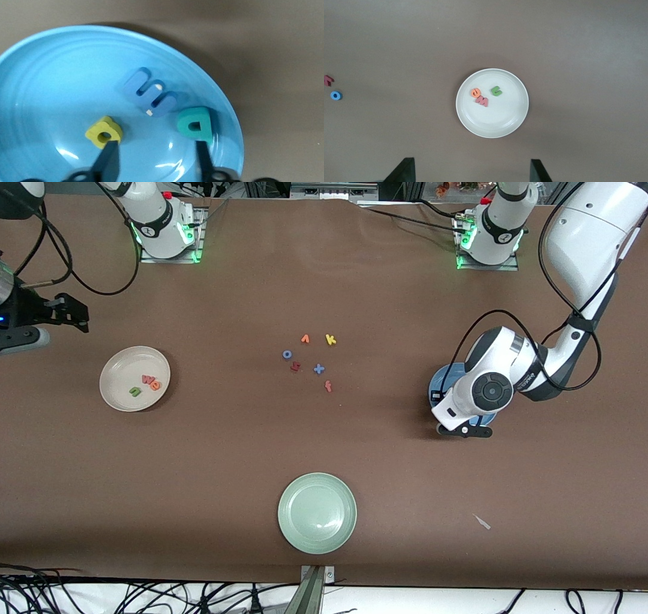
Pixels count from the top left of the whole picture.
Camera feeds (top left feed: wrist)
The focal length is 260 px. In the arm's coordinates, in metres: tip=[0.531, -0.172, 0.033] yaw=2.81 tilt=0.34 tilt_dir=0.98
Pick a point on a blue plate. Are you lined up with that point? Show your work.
Blue plate: at (25, 68)
Going straight down, the gripper lands at: (162, 121)
Offset right in the picture ≈ -0.095 m
Offset up in the picture ≈ 0.046 m
Picture right, in the arm's axes = (cos(yaw), sin(yaw)) = (cos(2.81), sin(2.81)) = (-0.946, 0.326)
Picture up, in the arm's axes = (-sin(yaw), cos(yaw)) = (-0.326, -0.946)
Move = offset right × picture right + offset up × picture up = -0.095 × (-0.946, 0.326) + 0.046 × (-0.326, -0.946) = (0.075, -0.074) m
New position = tip + move = (0.531, -0.172) + (0.075, -0.074) = (0.606, -0.246) m
Length of the move = √(0.075² + (-0.074)²) = 0.105 m
Lined up (within 0.02 m)? 0.105 ≥ 0.02, so no
